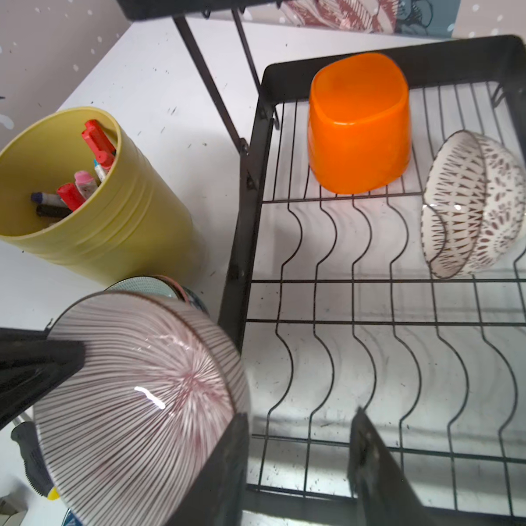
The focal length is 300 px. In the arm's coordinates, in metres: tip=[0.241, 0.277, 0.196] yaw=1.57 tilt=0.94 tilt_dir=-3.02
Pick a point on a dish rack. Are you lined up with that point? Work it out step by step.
Dish rack: at (237, 274)
Going straight down, the gripper lands at: (331, 419)
Gap right in the picture ≈ -0.076 m
Gap up in the picture ≈ 0.112 m
Picture right, in the arm's axes = (cos(yaw), sin(yaw)) = (cos(1.57), sin(1.57)) = (0.001, 1.000)
Picture up, in the arm's axes = (-sin(yaw), cos(yaw)) = (-1.000, 0.001)
Move = gap right × picture right + gap up × picture up = -0.076 × (0.001, 1.000) + 0.112 × (-1.000, 0.001) = (-0.112, -0.076) m
Target = tip + move = (0.241, 0.277) + (-0.112, -0.076) = (0.129, 0.201) m
Length of the move = √((-0.112)² + (-0.076)²) = 0.135 m
Lined up (within 0.02 m)? 0.135 ≥ 0.02, so no
